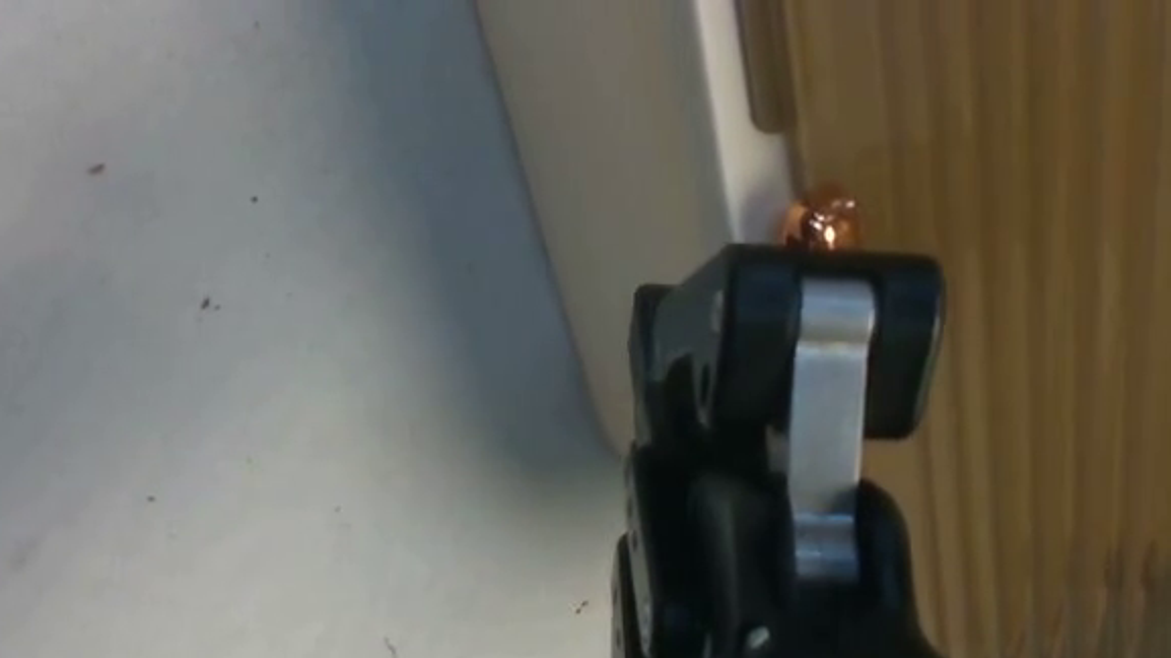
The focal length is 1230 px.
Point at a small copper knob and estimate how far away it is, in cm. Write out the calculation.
Pixel: (820, 222)
Edge pixels: (786, 216), (857, 216)
Apparent size = 857 - 786 = 71 px
Real size ≈ 1.3 cm
Distance from the camera = focal length * real size / apparent size = 1230 * 1.3 / 71 = 22.5 cm
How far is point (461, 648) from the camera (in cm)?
43.8
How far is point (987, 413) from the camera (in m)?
0.248
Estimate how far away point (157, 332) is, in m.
0.332
